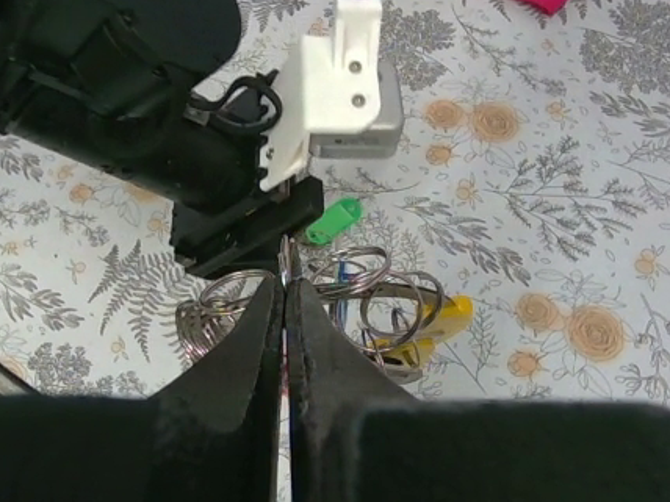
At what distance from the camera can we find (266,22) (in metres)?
0.551

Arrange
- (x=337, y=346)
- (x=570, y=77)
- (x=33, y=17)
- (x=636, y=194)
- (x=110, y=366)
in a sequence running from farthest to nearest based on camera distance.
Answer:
(x=570, y=77), (x=636, y=194), (x=110, y=366), (x=33, y=17), (x=337, y=346)

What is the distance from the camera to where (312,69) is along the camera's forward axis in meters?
0.266

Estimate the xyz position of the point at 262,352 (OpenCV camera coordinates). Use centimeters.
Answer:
(-1.1, 1.6, 9.6)

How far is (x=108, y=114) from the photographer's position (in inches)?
9.55

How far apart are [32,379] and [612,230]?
44.5 centimetres

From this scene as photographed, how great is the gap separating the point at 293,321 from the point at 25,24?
176 mm

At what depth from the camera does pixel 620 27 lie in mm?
539

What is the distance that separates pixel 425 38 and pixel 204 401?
51.8 cm

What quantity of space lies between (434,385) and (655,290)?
0.174m

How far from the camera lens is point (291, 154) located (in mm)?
271

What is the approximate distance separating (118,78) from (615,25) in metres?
0.475

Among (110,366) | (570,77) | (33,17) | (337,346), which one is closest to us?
(337,346)

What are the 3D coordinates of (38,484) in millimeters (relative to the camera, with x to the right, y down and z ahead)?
(-15, 12, 31)

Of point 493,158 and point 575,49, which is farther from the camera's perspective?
point 575,49

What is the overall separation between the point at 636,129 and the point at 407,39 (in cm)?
20.2

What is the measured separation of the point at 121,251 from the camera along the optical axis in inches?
18.64

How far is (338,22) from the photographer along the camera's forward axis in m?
0.260

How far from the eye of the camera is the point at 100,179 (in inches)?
19.54

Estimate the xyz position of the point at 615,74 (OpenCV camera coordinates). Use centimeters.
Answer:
(23.6, -14.9, 52.2)

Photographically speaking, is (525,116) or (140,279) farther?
(525,116)

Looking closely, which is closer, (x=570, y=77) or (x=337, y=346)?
(x=337, y=346)

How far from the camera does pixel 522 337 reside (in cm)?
44.5
